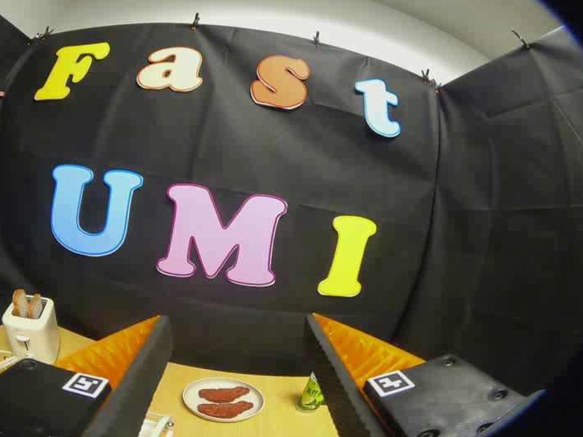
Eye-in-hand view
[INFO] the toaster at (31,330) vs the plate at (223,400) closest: the toaster
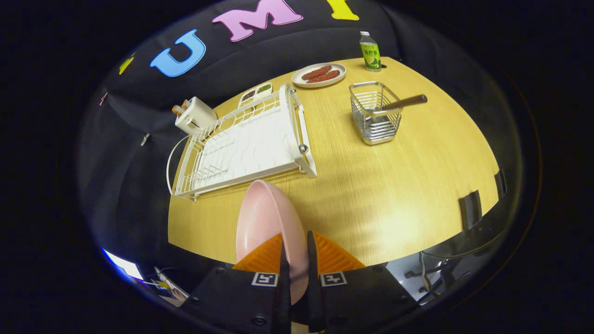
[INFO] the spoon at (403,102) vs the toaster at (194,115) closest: the spoon
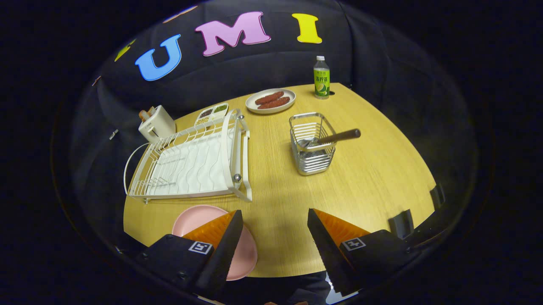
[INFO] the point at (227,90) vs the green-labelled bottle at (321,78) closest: the green-labelled bottle at (321,78)
